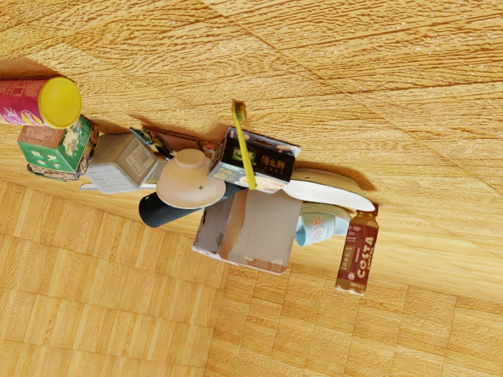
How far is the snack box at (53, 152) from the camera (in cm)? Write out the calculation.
Edges: (17, 141), (98, 141)
Actual size across the view ≈ 14.1 cm
Size in the image = 98 - 17 = 81 px
Focal length ≈ 620 px
Depth = focal length · actual size / size in the image = 620 · 14.1 / 81 = 107.9 cm
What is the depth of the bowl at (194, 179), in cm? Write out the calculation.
Edges: (156, 185), (225, 184)
Actual size across the view ≈ 11.5 cm
Size in the image = √((225 - 156)² + (185 - 184)²) = 69 px
Depth = focal length · actual size / size in the image = 620 · 11.5 / 69 = 103.3 cm
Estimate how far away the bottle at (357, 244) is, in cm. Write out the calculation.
Edges: (375, 204), (355, 293)
Actual size across the view ≈ 17.5 cm
Size in the image = √((375 - 355)² + (293 - 204)²) = 91 px
Depth = focal length · actual size / size in the image = 620 · 17.5 / 91 = 119.2 cm
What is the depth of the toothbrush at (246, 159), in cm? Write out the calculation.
Edges: (237, 101), (250, 189)
Actual size across the view ≈ 12.0 cm
Size in the image = √((250 - 237)² + (189 - 101)²) = 89 px
Depth = focal length · actual size / size in the image = 620 · 12.0 / 89 = 83.6 cm
